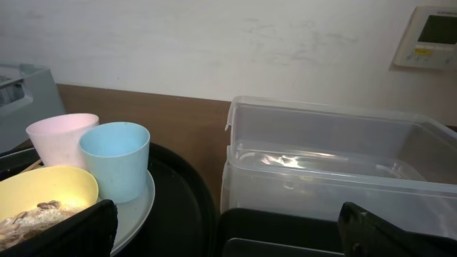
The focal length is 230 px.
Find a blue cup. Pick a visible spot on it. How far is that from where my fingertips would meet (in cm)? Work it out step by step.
Where the fingertips would meet: at (225, 213), depth ≈ 9.5 cm
Blue cup: at (115, 143), depth ≈ 29.6 cm
Forward = object depth − fingertip depth = 29.6 − 9.5 = 20.1 cm
Right of the fingertips ≈ -14.2 cm
Down from the fingertips ≈ -1.5 cm
Total distance = √(forward² + right² + down²) = √(20.1² + (-14.2)² + (-1.5)²) = 24.7 cm
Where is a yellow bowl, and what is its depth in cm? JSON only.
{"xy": [64, 184], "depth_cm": 27.1}
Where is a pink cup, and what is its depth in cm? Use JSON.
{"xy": [54, 141], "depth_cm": 26.0}
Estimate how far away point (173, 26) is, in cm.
55.1
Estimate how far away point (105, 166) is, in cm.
25.2
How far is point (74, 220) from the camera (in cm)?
7.2
